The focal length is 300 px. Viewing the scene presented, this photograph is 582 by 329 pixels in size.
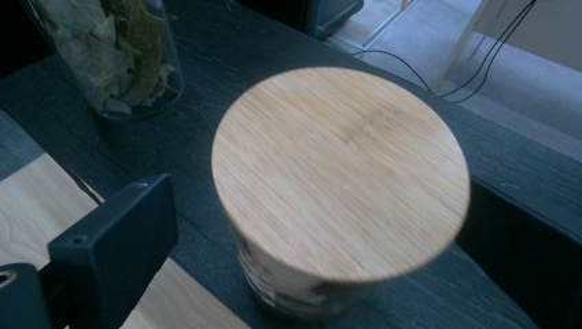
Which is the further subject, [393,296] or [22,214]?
[22,214]

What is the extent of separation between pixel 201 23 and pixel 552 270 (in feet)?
0.914

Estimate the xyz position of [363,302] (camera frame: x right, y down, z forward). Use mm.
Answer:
(33, 63, 136)

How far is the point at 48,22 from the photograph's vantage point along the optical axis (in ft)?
0.487

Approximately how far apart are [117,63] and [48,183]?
0.343 meters

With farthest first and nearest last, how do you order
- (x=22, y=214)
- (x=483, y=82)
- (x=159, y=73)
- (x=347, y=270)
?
1. (x=483, y=82)
2. (x=22, y=214)
3. (x=159, y=73)
4. (x=347, y=270)

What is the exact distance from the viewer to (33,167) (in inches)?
16.25

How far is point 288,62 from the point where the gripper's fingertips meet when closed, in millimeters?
151

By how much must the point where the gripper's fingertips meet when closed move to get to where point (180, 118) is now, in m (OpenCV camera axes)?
(-0.081, -0.036, 0.082)

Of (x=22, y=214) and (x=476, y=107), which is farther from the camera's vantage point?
(x=476, y=107)

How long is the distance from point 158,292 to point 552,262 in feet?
1.170

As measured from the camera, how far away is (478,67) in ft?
5.184

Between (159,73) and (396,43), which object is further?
(396,43)

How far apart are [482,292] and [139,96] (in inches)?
8.47

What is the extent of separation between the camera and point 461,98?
57.93 inches

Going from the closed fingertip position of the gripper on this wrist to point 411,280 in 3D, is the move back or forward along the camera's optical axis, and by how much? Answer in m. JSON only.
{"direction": "forward", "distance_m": 0.030}

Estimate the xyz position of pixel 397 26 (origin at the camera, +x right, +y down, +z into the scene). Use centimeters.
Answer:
(67.9, -88.0, 189.6)

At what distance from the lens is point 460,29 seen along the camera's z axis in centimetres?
190.3

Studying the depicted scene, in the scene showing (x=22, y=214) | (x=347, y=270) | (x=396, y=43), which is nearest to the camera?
(x=347, y=270)

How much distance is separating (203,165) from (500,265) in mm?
146

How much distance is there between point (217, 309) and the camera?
324mm

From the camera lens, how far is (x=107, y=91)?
17.5 cm

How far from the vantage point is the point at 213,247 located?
5.82 inches

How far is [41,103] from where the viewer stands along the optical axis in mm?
197

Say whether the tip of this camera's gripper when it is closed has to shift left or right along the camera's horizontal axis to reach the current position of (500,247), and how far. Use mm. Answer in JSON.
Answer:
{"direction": "right", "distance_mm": 45}

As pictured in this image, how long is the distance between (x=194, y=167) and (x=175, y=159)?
13 millimetres

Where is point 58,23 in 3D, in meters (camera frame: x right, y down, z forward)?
(-0.115, -0.069, 0.146)
